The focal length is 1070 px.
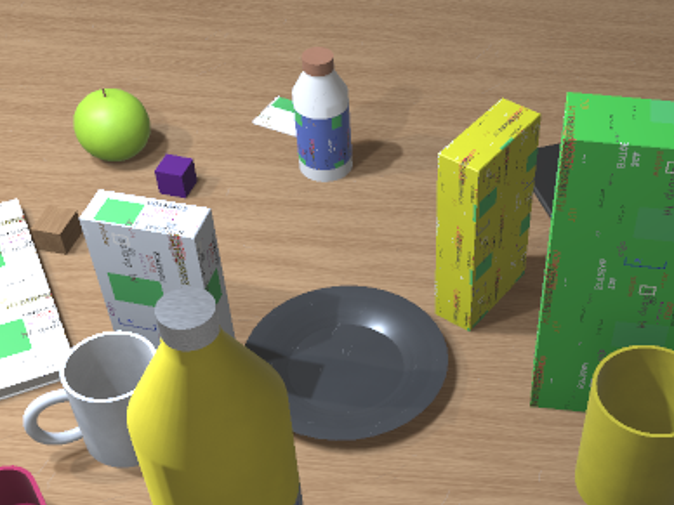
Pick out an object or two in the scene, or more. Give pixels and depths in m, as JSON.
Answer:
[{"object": "cube", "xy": [176, 176], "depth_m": 1.079}, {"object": "box", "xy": [151, 257], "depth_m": 0.824}]

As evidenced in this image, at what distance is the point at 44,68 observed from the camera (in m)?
1.274

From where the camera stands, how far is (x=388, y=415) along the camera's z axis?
865 mm

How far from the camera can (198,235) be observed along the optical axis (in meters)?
0.804

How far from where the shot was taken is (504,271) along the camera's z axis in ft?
3.120

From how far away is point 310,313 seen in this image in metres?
0.956

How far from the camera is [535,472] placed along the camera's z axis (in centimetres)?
82.8

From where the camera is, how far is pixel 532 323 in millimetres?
947

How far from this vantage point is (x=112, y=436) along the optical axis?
830 mm
